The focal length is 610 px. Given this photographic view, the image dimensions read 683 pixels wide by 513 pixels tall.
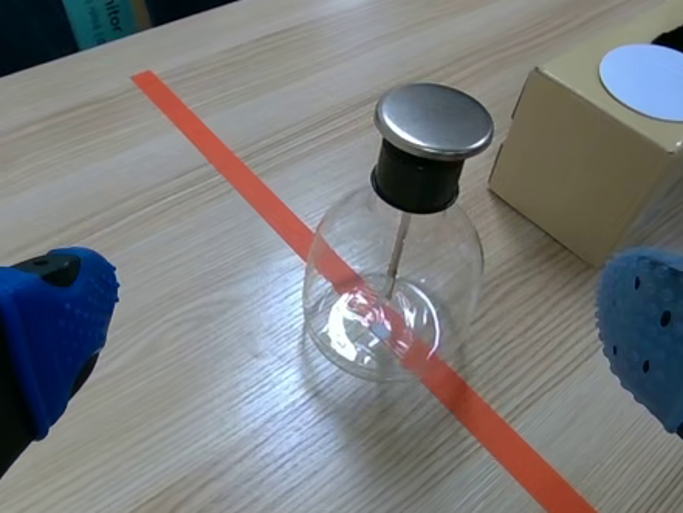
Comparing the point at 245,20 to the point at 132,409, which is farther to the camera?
the point at 245,20

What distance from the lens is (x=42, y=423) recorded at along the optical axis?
91 millimetres

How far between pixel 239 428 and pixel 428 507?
4.07 inches

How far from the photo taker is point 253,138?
467mm

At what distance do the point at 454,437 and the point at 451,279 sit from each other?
3.55 inches

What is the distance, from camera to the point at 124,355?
341mm

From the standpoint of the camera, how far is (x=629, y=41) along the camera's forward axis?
39.4 cm

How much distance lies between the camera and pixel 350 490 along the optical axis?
30.4cm

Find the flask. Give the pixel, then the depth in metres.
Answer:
(392,282), 0.292 metres

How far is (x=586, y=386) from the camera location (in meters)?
0.352

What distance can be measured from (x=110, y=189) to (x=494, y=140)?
0.294 m

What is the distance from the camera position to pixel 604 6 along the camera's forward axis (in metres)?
0.634

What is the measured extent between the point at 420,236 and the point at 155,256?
7.39 inches

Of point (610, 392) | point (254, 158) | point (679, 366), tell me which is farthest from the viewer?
point (254, 158)

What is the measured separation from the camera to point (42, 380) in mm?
89

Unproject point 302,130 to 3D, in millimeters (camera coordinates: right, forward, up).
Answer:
(-31, 476, 98)

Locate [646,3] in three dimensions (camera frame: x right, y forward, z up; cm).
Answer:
(31.8, 64.4, 26.4)

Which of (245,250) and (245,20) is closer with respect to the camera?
(245,250)
